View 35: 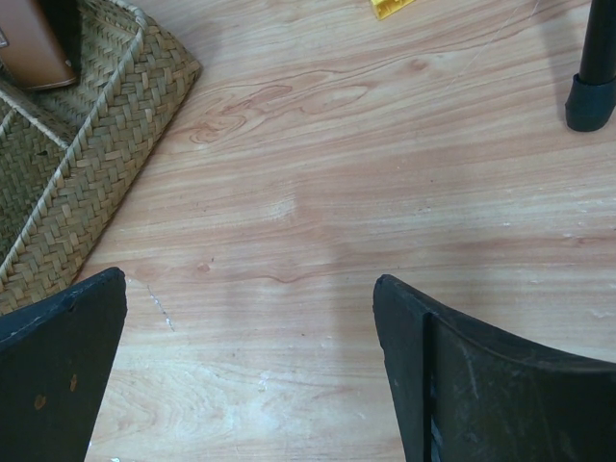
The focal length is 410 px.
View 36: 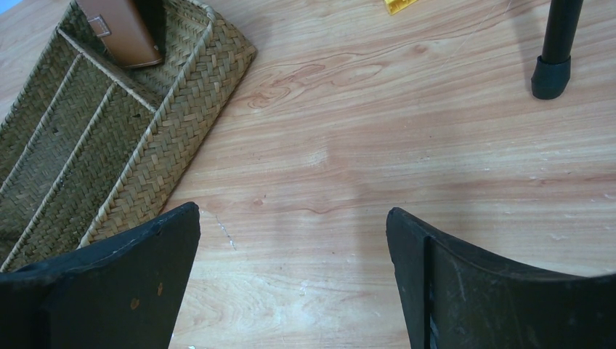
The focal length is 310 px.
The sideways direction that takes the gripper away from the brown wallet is right.
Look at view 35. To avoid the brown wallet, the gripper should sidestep right.
